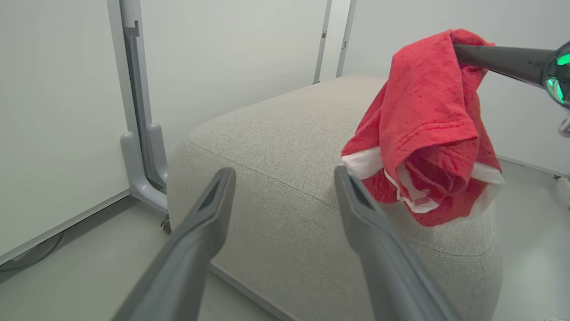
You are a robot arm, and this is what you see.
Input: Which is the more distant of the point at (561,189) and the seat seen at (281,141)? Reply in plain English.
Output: The point at (561,189).
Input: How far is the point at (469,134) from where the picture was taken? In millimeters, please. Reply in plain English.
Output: Somewhere near 172 millimeters.
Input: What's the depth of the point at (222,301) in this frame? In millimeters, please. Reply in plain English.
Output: I'd estimate 566 millimeters.
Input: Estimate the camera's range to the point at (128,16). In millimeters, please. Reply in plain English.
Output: Somewhere near 580 millimeters.
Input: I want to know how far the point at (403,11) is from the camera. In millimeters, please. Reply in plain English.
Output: Its depth is about 1146 millimeters.
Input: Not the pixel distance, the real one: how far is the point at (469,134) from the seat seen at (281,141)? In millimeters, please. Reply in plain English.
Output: I get 300 millimeters.
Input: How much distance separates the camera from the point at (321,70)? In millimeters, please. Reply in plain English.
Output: About 1479 millimeters.
